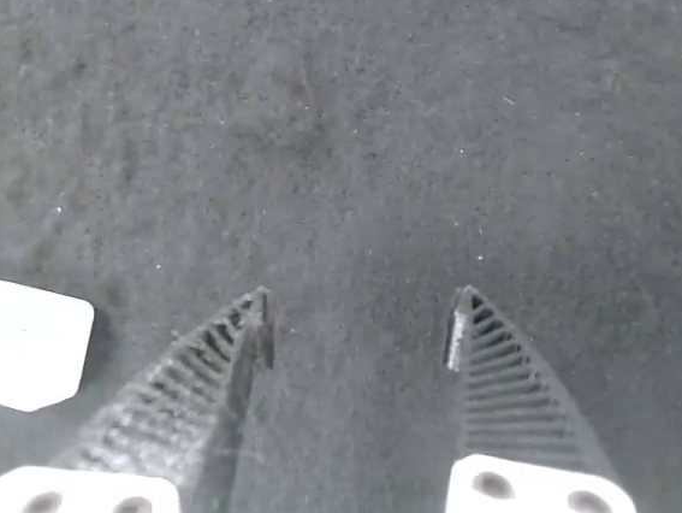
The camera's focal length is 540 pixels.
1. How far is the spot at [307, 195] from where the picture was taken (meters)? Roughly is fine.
It's 0.16 meters away.
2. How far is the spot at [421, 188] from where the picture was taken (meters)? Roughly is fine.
It's 0.16 meters away.
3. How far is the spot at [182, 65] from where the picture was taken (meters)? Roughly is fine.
It's 0.17 meters away.
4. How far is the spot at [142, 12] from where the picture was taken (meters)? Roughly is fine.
It's 0.17 meters away.
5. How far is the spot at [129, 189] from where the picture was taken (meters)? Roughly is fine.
It's 0.17 meters away.
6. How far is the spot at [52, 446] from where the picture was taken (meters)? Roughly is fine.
It's 0.16 meters away.
